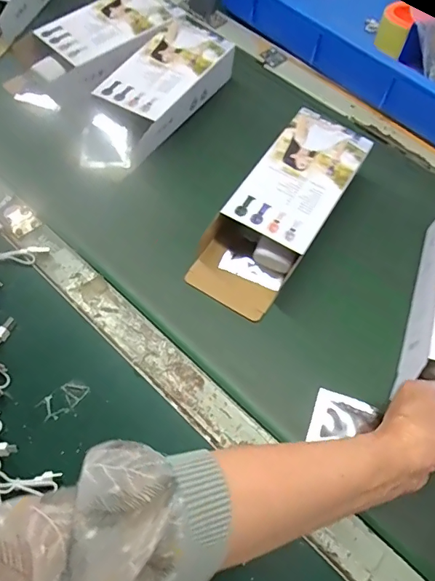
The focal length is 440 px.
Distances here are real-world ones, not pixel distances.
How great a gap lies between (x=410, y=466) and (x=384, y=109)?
0.503 metres

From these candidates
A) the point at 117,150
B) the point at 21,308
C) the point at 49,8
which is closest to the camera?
the point at 21,308

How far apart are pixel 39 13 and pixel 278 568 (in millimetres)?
800

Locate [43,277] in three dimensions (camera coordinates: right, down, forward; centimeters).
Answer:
(-18.1, -1.3, 45.8)

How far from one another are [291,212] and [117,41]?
0.346 meters

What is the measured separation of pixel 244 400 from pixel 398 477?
0.160 metres

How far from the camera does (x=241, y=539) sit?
0.841 ft

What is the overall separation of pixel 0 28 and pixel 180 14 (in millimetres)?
252

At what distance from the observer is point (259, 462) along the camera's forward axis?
0.896 ft

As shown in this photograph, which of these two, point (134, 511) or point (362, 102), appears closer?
point (134, 511)

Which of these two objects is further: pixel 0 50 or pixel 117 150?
pixel 0 50

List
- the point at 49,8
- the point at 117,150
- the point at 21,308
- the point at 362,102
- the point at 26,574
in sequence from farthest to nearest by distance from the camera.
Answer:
the point at 49,8
the point at 362,102
the point at 117,150
the point at 21,308
the point at 26,574

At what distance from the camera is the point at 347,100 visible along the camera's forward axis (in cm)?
63.0

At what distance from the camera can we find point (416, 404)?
1.096 feet

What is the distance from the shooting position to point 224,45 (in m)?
0.589

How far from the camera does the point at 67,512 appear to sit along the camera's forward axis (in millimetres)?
215

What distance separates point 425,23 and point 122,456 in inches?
26.53

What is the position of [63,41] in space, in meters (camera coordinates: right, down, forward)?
(-0.200, -0.324, 0.571)

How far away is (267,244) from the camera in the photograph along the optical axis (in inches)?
18.57

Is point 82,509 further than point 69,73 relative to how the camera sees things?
No

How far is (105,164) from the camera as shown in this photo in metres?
0.526

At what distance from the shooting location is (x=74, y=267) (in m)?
0.472

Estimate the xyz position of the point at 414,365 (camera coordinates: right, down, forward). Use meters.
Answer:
(0.183, 0.070, 0.410)
